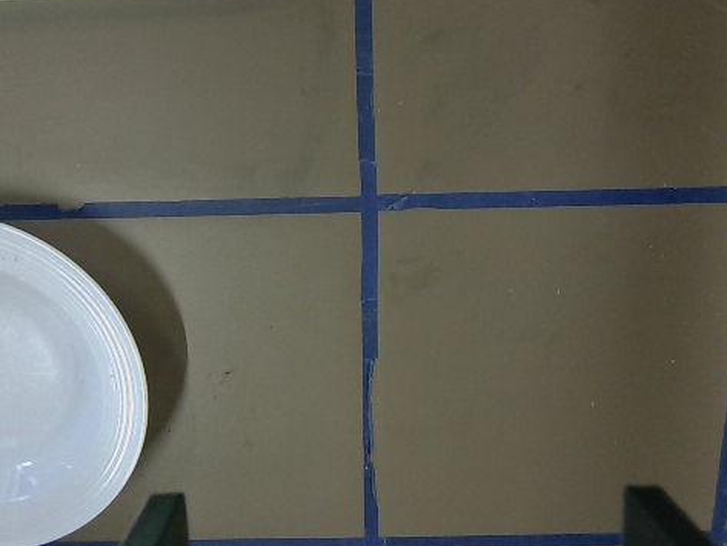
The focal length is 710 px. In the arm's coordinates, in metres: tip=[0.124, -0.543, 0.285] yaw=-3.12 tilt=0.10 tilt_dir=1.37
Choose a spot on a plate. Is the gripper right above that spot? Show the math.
Plate: at (0, 382)
Spot straight below the gripper: (378, 255)
Error right in the picture ≈ -0.244 m
Error up in the picture ≈ -0.079 m
Picture right, in the arm's axes = (cos(yaw), sin(yaw)) = (cos(-3.12), sin(-3.12)) = (-1.000, -0.022)
Picture up, in the arm's axes = (-sin(yaw), cos(yaw)) = (0.022, -1.000)
Move = error right × picture right + error up × picture up = -0.244 × (-1.000, -0.022) + (-0.079) × (0.022, -1.000) = (0.242, 0.084) m
Goal = tip + move = (0.124, -0.543) + (0.242, 0.084) = (0.366, -0.459) m
Length of the move = √(0.242² + 0.084²) = 0.256 m
Lined up (within 0.02 m)? 0.256 ≥ 0.02, so no
